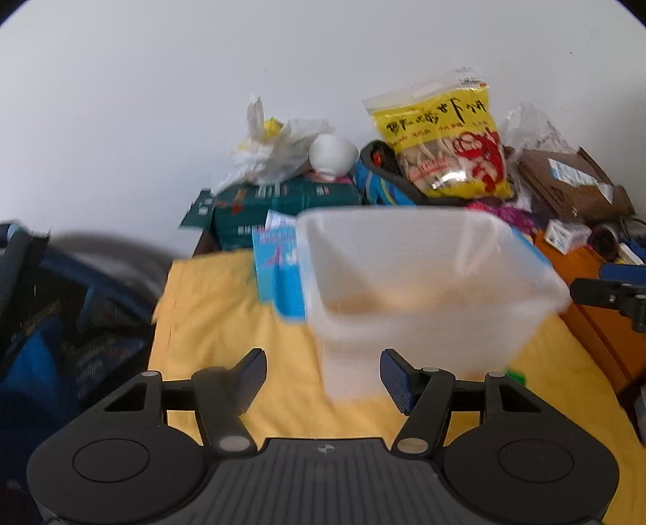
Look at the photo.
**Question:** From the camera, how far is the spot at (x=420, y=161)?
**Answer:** The range from the camera to the spot at (x=420, y=161) is 54.3 cm.

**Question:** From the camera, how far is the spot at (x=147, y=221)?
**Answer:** The range from the camera to the spot at (x=147, y=221) is 68.6 cm.

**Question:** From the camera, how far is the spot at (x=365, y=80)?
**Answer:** The range from the camera to the spot at (x=365, y=80) is 53.0 cm.

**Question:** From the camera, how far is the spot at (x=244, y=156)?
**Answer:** The range from the camera to the spot at (x=244, y=156) is 48.7 cm.

